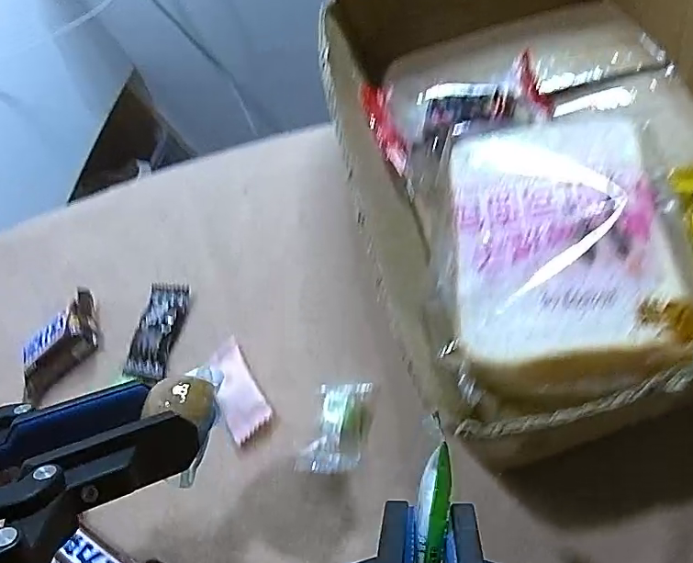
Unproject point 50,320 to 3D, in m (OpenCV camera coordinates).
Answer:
(-0.198, 0.019, 0.340)

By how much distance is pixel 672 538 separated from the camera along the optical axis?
0.153 meters

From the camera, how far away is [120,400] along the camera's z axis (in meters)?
0.178

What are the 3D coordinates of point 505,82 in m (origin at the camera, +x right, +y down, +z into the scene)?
(0.080, -0.107, 0.278)

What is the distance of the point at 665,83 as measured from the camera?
0.242m

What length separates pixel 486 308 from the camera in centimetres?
17.9

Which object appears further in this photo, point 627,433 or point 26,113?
point 26,113

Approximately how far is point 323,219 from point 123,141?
0.696 m

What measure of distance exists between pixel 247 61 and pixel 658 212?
69.6cm

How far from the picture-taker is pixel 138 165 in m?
0.830

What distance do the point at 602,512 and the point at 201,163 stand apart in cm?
30.0

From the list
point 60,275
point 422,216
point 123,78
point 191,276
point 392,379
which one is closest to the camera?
point 392,379

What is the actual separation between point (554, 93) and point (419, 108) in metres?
0.072

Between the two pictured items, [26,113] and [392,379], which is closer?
[392,379]

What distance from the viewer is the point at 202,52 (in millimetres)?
748

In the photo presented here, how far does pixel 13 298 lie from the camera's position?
37.6 centimetres

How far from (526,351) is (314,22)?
0.638 metres

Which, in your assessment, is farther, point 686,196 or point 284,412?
point 284,412

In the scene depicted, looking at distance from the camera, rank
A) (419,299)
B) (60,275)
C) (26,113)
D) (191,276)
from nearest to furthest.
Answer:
(419,299) < (191,276) < (60,275) < (26,113)

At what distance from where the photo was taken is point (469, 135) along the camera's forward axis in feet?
0.748

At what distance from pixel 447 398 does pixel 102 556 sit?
17.9 cm

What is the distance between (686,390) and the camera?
0.421 feet

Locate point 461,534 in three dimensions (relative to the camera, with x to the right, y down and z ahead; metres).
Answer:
(0.022, 0.049, 0.101)
